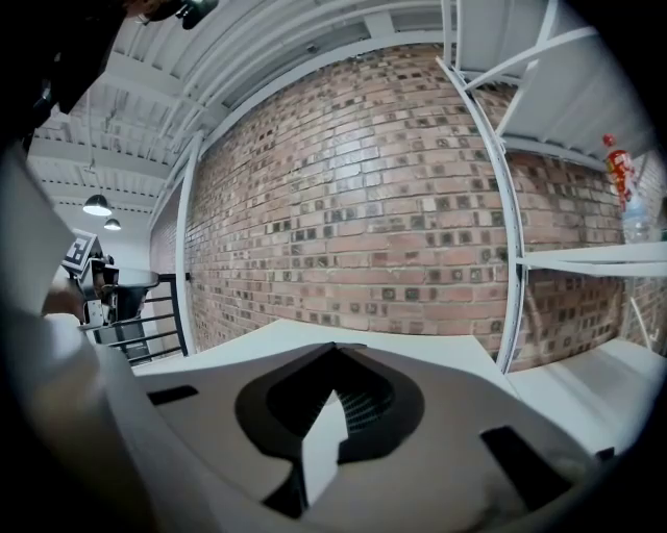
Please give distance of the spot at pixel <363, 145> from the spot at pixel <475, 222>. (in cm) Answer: roughly 53.2 centimeters
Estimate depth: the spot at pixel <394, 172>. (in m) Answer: roughly 0.522 meters
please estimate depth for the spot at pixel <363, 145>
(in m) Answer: roughly 0.568 meters
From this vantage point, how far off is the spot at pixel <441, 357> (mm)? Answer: roughly 340 millimeters
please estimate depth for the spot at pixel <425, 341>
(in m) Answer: roughly 0.437 meters
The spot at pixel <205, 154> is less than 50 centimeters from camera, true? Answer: no
